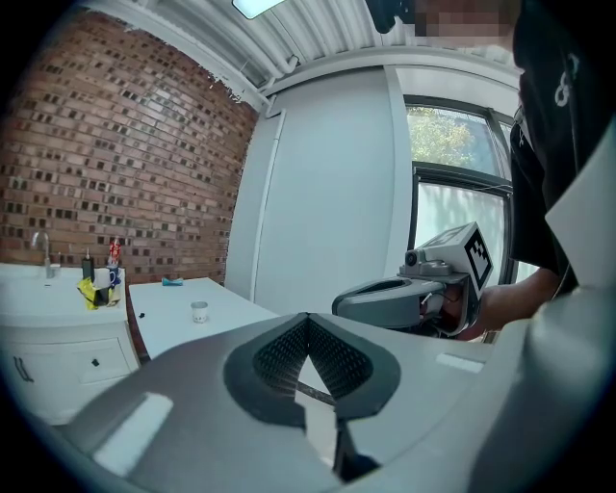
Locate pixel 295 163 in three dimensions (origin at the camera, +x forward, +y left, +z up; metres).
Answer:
(1.006, 0.102, 0.600)

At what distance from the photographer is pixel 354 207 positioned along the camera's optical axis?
31.86 inches

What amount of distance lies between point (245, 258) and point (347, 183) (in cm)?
97.2

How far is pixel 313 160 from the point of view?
94.1 cm

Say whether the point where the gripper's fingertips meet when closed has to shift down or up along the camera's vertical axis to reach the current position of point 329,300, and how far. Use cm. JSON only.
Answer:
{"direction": "down", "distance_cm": 29.6}

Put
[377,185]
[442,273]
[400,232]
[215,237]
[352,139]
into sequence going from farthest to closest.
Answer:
[215,237] → [352,139] → [377,185] → [400,232] → [442,273]

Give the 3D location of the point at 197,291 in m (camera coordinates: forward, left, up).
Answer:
(0.775, 0.709, -0.308)

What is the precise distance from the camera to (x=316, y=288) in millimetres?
883

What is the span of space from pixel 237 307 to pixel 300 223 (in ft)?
2.105

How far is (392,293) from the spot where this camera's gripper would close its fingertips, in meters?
0.065

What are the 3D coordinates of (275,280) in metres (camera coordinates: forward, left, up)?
(1.017, 0.238, -0.270)

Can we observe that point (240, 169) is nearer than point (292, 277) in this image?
No

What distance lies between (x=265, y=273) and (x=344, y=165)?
0.941 m

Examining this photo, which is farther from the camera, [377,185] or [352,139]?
[352,139]

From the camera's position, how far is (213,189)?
1056mm

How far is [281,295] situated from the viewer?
990 mm

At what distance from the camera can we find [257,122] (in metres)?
1.263

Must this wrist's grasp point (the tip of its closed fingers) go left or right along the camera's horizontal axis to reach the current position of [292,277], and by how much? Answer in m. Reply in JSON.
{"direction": "left", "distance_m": 0.120}

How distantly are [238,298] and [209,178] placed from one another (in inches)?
38.35

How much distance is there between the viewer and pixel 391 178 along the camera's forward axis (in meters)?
0.722

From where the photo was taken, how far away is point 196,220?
0.978m

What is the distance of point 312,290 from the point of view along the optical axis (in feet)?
2.929

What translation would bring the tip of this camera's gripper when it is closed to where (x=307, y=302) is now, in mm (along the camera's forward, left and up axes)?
(792, 16, -333)

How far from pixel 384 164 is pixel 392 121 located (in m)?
0.349

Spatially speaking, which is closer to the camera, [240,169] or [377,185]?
[377,185]

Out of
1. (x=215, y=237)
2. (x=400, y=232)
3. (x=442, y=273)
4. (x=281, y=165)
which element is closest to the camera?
(x=442, y=273)

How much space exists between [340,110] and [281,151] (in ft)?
1.877
